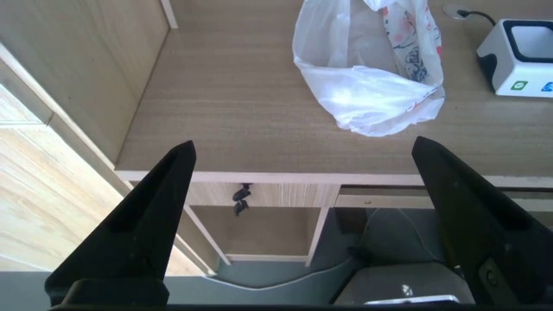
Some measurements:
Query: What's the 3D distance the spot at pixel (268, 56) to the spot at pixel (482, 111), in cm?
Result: 36.4cm or so.
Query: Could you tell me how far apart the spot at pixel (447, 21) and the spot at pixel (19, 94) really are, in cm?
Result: roughly 71.0cm
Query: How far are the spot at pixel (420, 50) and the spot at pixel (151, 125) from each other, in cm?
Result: Somewhere around 42.6cm.
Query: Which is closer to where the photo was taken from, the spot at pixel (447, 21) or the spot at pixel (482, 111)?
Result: Looks like the spot at pixel (482, 111).
